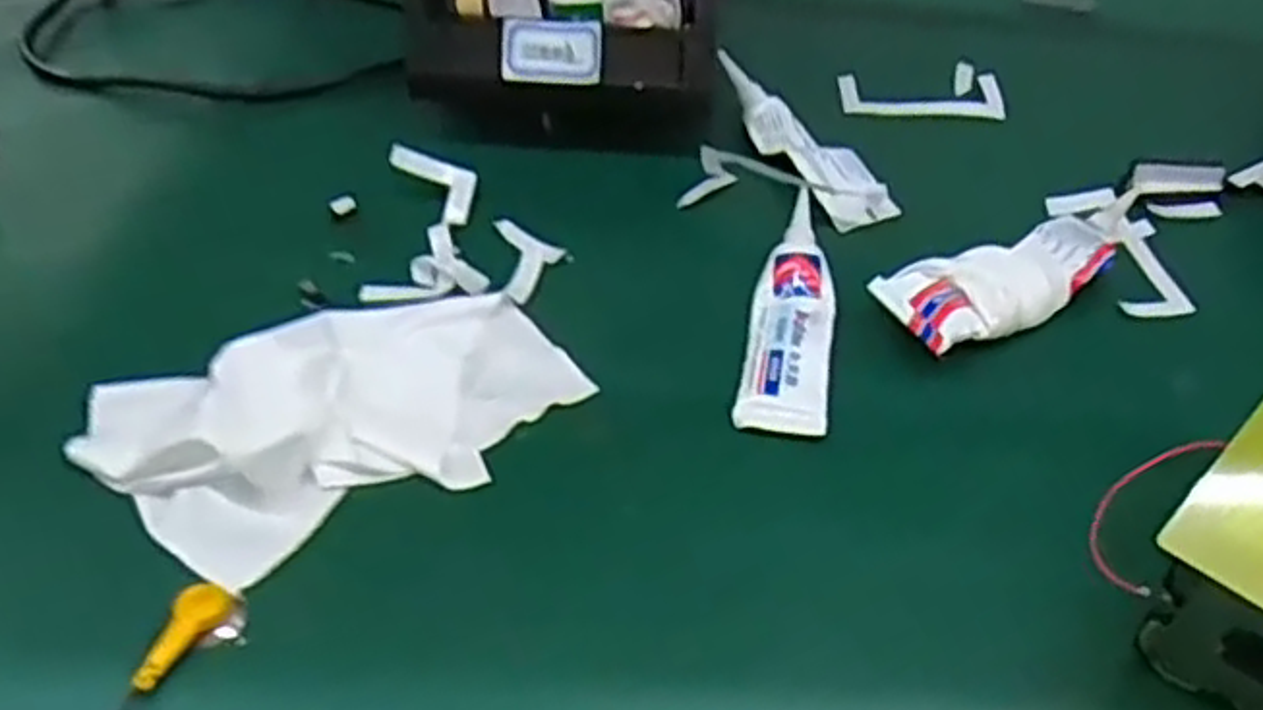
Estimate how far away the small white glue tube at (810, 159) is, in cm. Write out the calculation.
Edge pixels: (717, 50), (890, 219)
Real size ≈ 13.3 cm
Apparent size = √((890 - 717)² + (219 - 50)²) = 242 px
Focal length ≈ 1110 px
Distance from the camera = focal length × real size / apparent size = 1110 × 13.3 / 242 = 61.0 cm
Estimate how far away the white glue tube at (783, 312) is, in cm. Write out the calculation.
Edge pixels: (799, 188), (781, 434)
Real size ≈ 11.2 cm
Apparent size = √((799 - 781)² + (434 - 188)²) = 247 px
Distance from the camera = focal length × real size / apparent size = 1110 × 11.2 / 247 = 50.3 cm
